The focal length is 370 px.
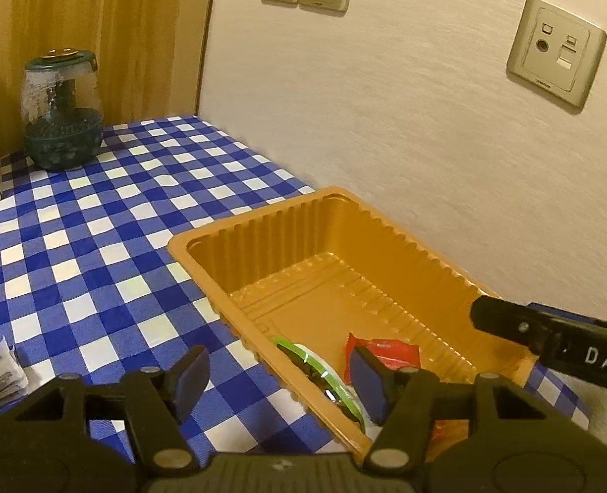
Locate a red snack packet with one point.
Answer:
(390,352)

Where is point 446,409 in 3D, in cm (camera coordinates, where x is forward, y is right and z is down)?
(8.6, 3.8, 4.2)

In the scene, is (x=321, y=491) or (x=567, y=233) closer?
(x=321, y=491)

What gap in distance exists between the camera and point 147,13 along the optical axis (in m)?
0.49

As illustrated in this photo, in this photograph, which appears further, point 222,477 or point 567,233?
point 567,233

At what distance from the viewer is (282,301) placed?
340mm

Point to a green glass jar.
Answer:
(63,108)

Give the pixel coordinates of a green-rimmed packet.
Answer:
(316, 371)

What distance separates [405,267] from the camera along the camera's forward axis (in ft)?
1.18

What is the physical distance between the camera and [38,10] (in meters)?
0.35

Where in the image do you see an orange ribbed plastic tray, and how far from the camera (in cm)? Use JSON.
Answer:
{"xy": [192, 249], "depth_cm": 28.5}

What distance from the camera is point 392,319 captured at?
1.148ft

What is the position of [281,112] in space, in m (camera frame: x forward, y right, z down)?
(0.527, -0.031, -0.200)

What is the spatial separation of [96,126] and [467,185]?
482mm

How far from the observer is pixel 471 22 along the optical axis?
29.5cm

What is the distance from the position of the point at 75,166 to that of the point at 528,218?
568 millimetres

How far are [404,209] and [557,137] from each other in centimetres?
20.3

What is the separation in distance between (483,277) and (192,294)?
0.30 metres

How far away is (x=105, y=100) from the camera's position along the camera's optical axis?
0.53m

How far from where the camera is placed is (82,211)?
1.244ft

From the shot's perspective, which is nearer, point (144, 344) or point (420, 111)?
point (144, 344)
